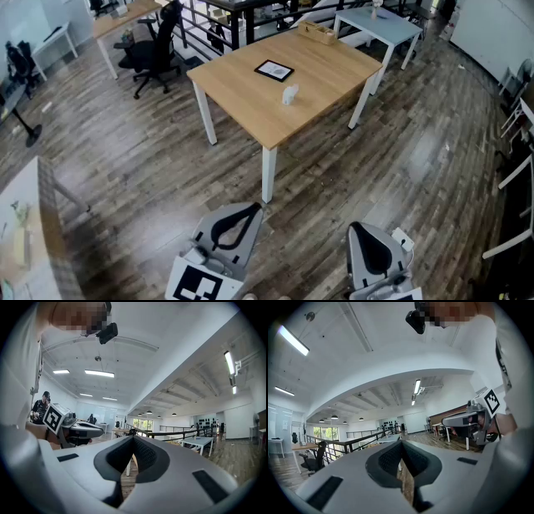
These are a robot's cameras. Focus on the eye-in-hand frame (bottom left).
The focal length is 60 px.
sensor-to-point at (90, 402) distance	5.78 m
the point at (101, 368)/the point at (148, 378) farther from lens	the point at (101, 368)
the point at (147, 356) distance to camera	2.14 m
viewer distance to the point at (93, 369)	3.03 m
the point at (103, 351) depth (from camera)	1.99 m
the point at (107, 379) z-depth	4.03 m
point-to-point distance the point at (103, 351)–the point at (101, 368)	0.99 m
